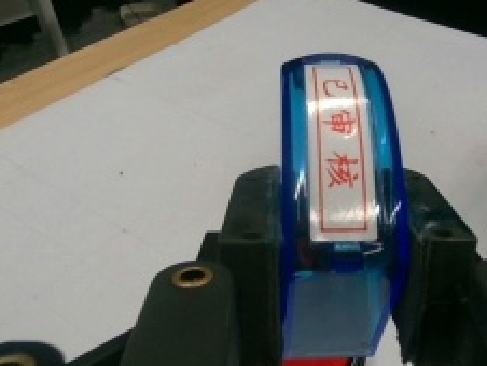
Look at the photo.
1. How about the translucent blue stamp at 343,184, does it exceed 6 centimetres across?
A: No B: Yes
A
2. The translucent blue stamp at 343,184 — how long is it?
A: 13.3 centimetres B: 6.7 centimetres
B
